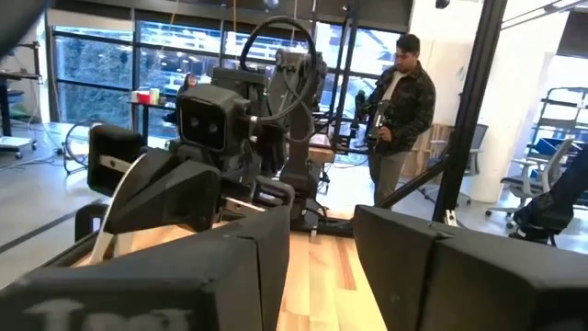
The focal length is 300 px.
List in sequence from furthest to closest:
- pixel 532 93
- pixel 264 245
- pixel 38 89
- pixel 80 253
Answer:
pixel 38 89, pixel 532 93, pixel 80 253, pixel 264 245

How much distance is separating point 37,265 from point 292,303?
2.101m

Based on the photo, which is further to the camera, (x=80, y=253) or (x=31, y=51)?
(x=31, y=51)

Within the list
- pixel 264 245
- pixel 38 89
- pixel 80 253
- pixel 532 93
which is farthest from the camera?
pixel 38 89

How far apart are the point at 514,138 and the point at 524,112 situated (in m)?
0.317

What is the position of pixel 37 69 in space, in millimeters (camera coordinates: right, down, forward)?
(-3327, -1275, 3785)

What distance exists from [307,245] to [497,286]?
2.130ft

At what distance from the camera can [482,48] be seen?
639 mm

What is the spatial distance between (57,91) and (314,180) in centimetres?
514.4

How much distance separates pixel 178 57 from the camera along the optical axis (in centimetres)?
427.3

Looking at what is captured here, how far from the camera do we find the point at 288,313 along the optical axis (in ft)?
1.495

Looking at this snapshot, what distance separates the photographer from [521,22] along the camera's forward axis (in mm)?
3314

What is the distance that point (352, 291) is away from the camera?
535 mm

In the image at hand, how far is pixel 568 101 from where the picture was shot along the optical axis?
3.484 m

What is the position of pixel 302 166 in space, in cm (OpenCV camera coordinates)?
(1.6, -0.4, 72.0)

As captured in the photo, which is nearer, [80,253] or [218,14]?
[80,253]

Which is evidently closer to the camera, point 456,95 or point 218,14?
point 456,95

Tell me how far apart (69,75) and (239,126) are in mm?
5335

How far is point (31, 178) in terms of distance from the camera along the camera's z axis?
3.092m

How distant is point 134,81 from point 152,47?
55.5cm

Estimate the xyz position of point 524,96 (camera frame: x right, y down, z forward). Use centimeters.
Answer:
(269.7, -85.7, 347.7)

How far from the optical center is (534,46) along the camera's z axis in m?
3.408

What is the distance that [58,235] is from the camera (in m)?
2.151
